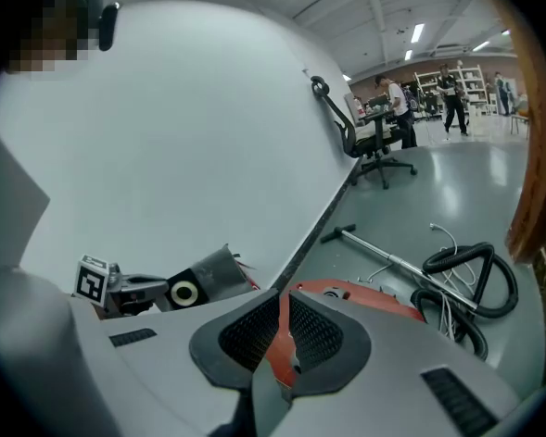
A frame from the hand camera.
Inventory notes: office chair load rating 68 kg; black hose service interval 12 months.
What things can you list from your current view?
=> An office chair, a black hose with a metal tube, a white wall, a cube with a black-and-white marker, an orange-red object, people and shelves.
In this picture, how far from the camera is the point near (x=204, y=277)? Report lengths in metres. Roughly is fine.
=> Around 0.29 m.
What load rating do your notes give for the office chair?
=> 68 kg
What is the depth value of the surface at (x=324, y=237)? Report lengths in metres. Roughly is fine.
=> Around 0.91 m.
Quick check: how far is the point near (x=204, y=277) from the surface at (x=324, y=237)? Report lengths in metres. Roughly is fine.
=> Somewhere around 0.81 m.
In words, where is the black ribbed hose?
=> It is on the grey floor, next to the metal tube.
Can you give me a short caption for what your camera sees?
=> A gripper's view of a workspace with a white wall, a hose on the floor and people in the background.
